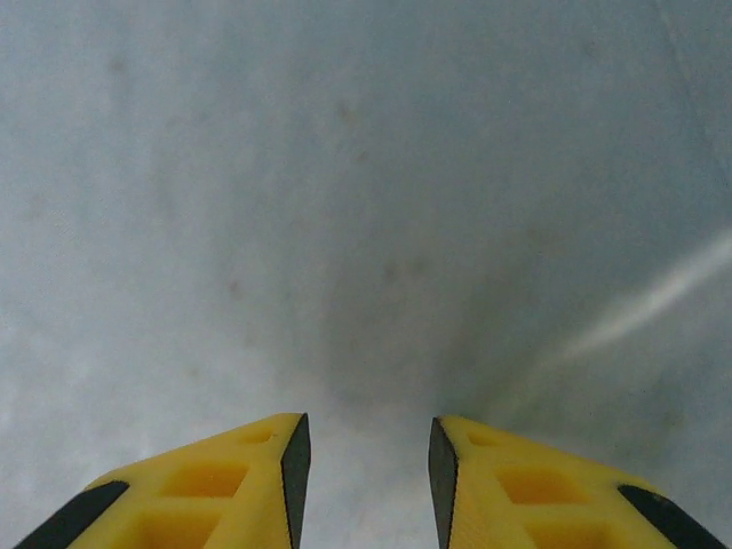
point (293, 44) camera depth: 0.07 m
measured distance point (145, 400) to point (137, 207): 0.06 m
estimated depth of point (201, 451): 0.07 m
